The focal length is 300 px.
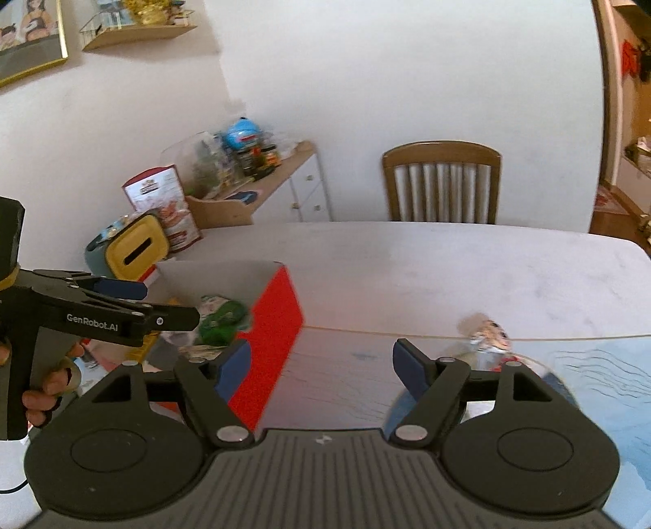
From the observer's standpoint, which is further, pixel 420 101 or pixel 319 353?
pixel 420 101

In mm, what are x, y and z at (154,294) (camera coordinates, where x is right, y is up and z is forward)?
(-309, -35, 516)

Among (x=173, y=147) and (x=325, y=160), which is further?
(x=325, y=160)

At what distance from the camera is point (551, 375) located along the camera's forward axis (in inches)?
11.27

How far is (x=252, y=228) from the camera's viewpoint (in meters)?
0.795

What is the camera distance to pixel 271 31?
0.969 meters

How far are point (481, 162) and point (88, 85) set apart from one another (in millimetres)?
1335

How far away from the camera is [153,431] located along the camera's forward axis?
5.2 centimetres

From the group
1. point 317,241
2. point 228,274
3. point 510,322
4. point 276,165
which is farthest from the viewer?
point 276,165

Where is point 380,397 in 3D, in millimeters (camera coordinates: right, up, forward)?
(71, -144, 340)

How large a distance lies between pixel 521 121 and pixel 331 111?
30.90 inches

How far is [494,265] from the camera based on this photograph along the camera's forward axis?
0.470m

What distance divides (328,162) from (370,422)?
118.2 cm

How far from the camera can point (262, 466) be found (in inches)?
1.86

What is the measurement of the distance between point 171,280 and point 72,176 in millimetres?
494

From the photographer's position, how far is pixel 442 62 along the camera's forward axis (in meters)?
0.886

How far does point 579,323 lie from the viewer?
0.326m
